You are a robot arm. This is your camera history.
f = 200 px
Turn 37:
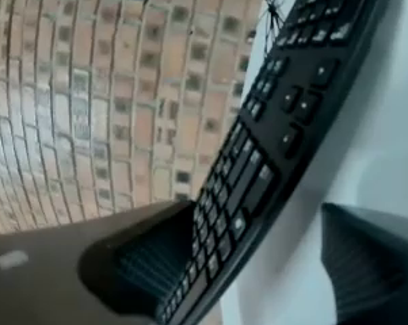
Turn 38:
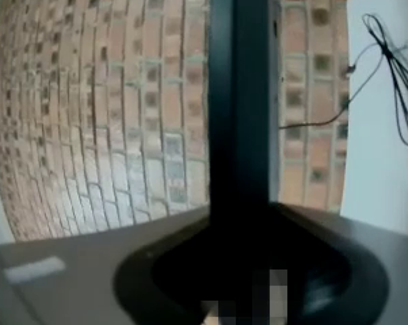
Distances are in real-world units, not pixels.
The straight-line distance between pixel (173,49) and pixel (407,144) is 50.8 centimetres.
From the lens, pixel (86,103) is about 60.4 centimetres away.
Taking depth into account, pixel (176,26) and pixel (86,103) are 37.3 centimetres apart.
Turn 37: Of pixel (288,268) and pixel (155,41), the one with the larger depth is pixel (155,41).
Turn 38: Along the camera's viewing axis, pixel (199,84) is 46.4 centimetres out.
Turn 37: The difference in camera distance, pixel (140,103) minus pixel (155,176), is -10.8 centimetres.
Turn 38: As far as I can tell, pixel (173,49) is 45.9 centimetres from the camera.
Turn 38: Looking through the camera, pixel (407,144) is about 17.4 centimetres away.
